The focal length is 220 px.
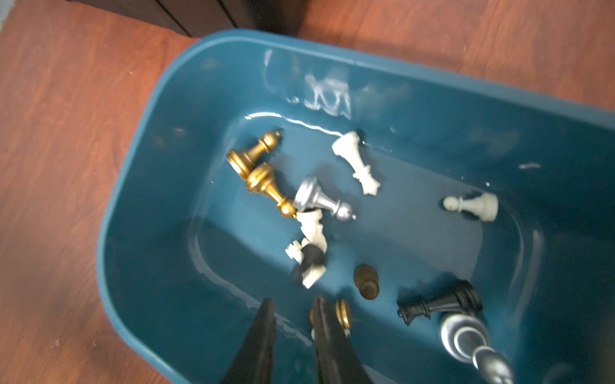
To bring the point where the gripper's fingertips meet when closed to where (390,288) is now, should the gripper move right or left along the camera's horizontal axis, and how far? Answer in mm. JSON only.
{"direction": "right", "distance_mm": 60}

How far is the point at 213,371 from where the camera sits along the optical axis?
0.11m

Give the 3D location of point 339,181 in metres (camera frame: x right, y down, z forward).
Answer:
(0.030, -0.005, 0.155)

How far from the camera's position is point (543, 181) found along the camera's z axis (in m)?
0.11

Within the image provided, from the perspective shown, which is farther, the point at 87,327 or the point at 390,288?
the point at 87,327

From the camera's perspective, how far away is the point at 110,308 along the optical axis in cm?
11.4

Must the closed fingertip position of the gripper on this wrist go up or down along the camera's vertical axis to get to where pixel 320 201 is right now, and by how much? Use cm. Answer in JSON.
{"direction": "up", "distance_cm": 4.3}

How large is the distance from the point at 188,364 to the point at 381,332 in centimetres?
11.4

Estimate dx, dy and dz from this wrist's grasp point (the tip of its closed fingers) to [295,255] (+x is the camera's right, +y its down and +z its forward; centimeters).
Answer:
(-0.2, -0.7, 5.6)

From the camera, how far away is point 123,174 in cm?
12.2

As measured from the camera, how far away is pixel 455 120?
0.10 metres

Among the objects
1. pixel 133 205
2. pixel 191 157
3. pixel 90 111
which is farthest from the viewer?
pixel 90 111

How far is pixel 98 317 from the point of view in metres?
0.20

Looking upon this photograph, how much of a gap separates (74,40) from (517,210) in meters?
0.44

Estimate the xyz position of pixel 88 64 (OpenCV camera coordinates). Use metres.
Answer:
(-0.232, -0.129, 0.238)

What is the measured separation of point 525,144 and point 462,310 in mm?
88

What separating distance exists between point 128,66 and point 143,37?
31mm

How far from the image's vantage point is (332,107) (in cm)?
13.6

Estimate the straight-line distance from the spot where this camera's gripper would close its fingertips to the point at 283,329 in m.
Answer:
0.07

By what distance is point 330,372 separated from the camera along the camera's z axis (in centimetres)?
6.4

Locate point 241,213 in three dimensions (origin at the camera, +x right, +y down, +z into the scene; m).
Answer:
(-0.045, 0.018, 0.170)

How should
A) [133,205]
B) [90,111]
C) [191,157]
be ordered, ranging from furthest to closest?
[90,111] > [191,157] > [133,205]

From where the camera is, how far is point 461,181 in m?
0.14

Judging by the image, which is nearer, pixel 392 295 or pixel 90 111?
pixel 392 295

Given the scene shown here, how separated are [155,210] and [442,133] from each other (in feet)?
0.59

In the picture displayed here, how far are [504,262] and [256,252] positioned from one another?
160mm

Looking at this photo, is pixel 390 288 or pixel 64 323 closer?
pixel 390 288
